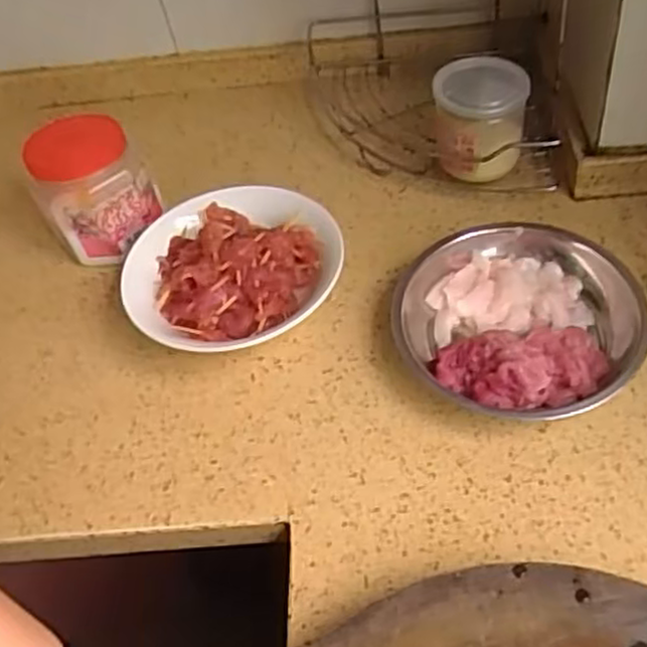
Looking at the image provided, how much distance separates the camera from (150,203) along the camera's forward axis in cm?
70.7

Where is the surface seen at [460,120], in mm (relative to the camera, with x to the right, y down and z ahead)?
(124, -185, 643)

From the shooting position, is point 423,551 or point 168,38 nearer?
point 423,551

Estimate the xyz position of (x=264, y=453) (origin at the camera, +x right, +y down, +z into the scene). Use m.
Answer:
(-0.045, 0.099, 0.564)

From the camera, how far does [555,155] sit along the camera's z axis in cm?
70.7

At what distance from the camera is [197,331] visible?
59.4cm

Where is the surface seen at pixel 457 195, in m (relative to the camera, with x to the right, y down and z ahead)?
(0.134, -0.128, 0.713)

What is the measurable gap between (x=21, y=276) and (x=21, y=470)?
0.220m

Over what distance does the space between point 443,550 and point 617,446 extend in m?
0.151

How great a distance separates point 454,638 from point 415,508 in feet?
0.355

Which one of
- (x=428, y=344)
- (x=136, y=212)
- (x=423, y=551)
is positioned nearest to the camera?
(x=423, y=551)

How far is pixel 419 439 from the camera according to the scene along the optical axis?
0.550 meters

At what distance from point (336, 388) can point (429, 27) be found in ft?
1.576

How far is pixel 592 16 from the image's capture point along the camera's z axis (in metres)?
0.608

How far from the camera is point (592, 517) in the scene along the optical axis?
49.3 centimetres

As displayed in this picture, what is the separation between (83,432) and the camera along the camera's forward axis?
602mm

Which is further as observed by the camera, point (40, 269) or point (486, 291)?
point (40, 269)

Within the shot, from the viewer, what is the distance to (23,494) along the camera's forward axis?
57.2cm

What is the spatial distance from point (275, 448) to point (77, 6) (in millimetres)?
688

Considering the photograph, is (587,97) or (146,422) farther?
(587,97)

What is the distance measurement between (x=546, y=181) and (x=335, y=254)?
245mm

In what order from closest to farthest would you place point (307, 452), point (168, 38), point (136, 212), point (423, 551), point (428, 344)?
point (423, 551), point (307, 452), point (428, 344), point (136, 212), point (168, 38)

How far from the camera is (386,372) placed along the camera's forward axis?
59.4 centimetres
